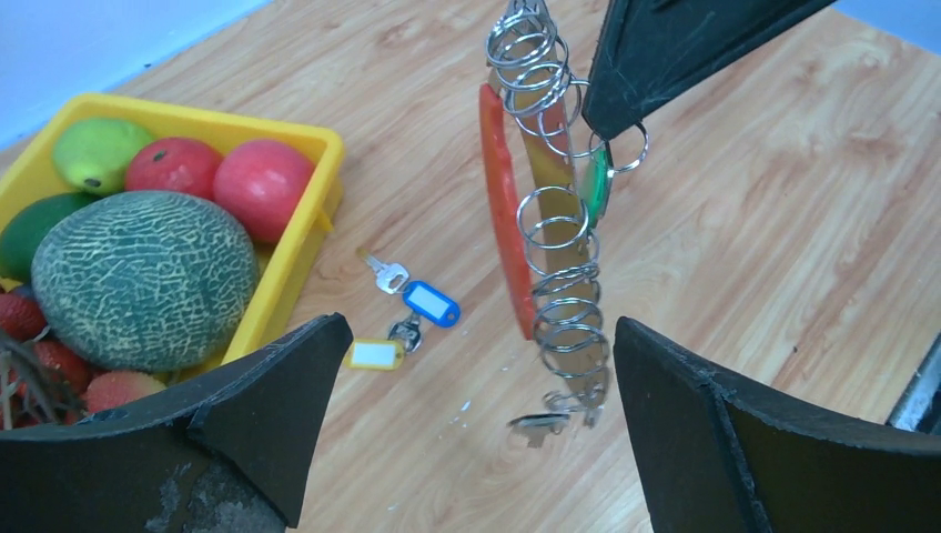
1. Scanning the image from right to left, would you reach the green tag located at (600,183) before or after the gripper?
Before.
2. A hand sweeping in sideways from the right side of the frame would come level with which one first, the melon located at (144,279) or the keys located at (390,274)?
The keys.
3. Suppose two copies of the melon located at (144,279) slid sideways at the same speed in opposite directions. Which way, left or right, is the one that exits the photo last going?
Right.
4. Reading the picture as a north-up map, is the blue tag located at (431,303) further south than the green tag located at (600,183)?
Yes.
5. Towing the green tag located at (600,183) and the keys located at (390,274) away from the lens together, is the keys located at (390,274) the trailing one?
No.
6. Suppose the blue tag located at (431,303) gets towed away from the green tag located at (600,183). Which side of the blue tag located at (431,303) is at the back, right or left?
Right.
